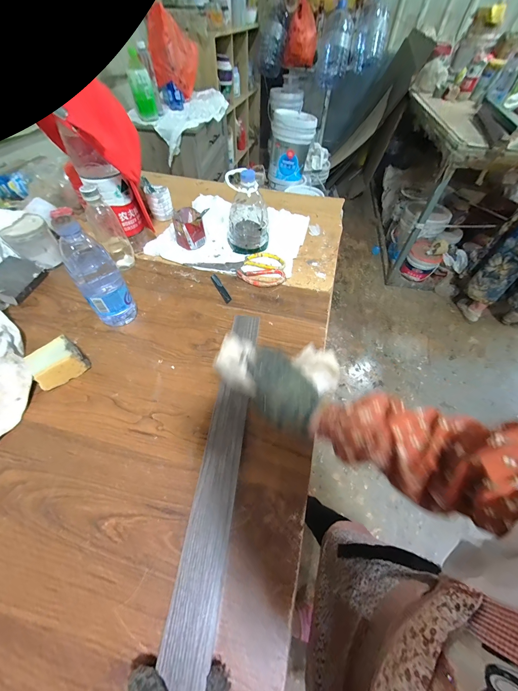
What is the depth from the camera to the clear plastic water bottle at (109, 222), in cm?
53.4
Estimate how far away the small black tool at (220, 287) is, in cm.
56.0
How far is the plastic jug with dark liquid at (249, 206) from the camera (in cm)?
58.4
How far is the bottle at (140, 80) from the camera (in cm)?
111.5
